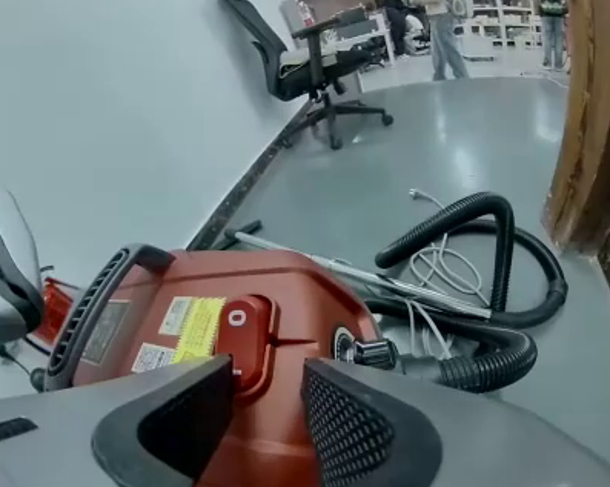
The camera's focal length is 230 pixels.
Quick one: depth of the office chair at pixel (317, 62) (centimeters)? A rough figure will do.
About 96 centimeters
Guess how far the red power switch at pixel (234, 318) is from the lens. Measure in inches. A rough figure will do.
About 5 inches
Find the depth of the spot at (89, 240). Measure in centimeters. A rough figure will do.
About 49 centimeters
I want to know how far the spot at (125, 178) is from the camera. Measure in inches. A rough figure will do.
About 23 inches
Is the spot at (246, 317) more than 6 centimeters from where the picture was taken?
Yes
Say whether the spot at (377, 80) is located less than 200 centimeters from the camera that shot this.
No
